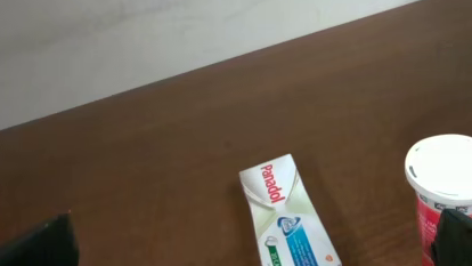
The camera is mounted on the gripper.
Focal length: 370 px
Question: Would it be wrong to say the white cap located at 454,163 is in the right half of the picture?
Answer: no

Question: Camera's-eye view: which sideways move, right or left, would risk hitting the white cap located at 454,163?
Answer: right

